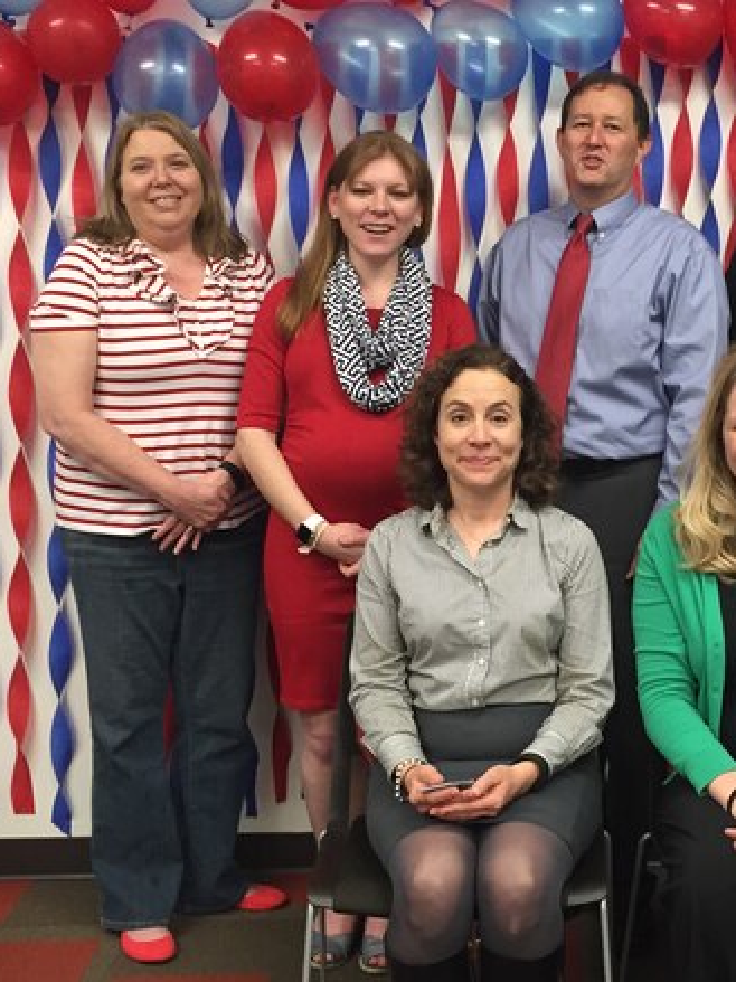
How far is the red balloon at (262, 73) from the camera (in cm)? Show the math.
Edge pixels: (267, 9), (267, 124)
Actual span ≈ 22.2 cm
Span in pixels = 124 − 9 = 115 px
Focal length ≈ 1450 px
Depth = focal length × actual span ÷ span in pixels = 1450 × 22.2 ÷ 115 = 279.9 cm
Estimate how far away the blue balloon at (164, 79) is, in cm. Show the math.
Edge pixels: (110, 75), (216, 74)
Actual span ≈ 21.0 cm
Span in pixels = √((216 − 110)² + (75 − 74)²) = 106 px
Depth = focal length × actual span ÷ span in pixels = 1450 × 21.0 ÷ 106 = 287.3 cm
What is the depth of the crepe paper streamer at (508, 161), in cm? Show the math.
Edge pixels: (505, 98), (508, 225)
Actual span ≈ 26.7 cm
Span in pixels = √((508 − 505)² + (225 − 98)²) = 127 px
Depth = focal length × actual span ÷ span in pixels = 1450 × 26.7 ÷ 127 = 304.8 cm
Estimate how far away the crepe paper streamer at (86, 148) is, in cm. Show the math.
Edge pixels: (85, 85), (82, 229)
Actual span ≈ 29.9 cm
Span in pixels = √((85 − 82)² + (229 − 85)²) = 144 px
Depth = focal length × actual span ÷ span in pixels = 1450 × 29.9 ÷ 144 = 301.1 cm
